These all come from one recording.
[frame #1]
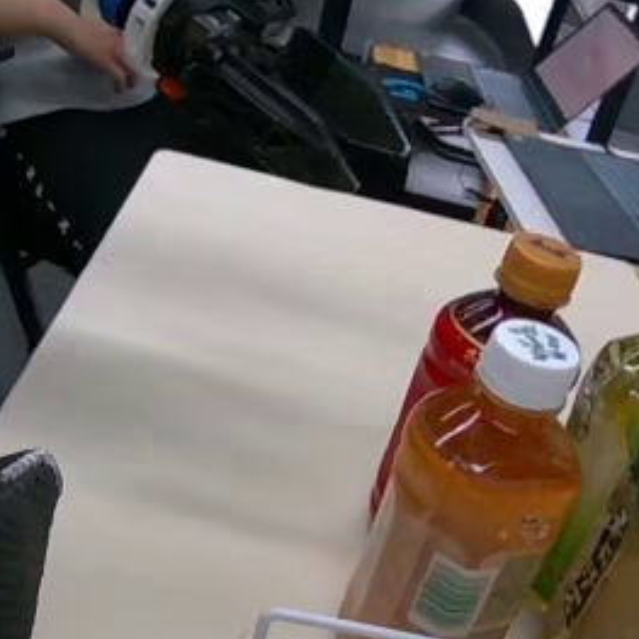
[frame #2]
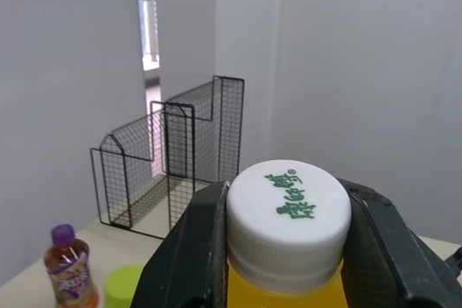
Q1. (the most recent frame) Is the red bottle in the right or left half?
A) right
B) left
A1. B

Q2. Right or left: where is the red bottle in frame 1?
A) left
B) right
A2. B

